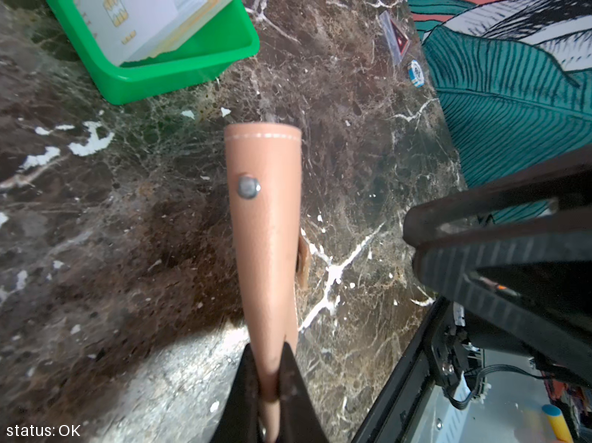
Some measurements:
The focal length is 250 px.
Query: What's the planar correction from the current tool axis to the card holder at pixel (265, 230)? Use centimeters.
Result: To face the card holder at pixel (265, 230) head-on, the hand should translate 0.0 cm to the right and 5.2 cm up.
